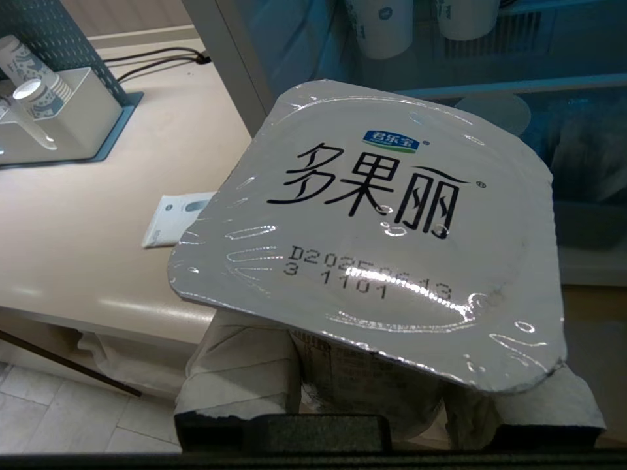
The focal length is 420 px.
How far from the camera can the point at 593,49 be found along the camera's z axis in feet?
1.376

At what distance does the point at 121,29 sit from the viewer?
1.043m

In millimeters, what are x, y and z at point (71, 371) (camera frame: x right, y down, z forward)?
(-741, 417, 1314)

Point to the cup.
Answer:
[376, 228]

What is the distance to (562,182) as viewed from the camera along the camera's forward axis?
14.64 inches

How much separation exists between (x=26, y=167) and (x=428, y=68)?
0.831 m

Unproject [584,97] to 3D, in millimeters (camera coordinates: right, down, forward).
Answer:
(229, -116, 351)

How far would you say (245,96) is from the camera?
308mm

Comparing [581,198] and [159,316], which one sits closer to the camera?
[581,198]

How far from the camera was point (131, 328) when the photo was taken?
0.570m

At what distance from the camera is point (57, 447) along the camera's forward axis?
1.479m

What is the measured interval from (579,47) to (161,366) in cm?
107.3

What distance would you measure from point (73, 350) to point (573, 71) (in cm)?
132.3

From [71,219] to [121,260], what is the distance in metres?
0.166

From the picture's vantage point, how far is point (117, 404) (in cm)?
152.6

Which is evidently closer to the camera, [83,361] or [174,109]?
[174,109]

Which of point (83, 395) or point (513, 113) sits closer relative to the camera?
point (513, 113)

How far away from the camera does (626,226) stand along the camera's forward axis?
0.357 m
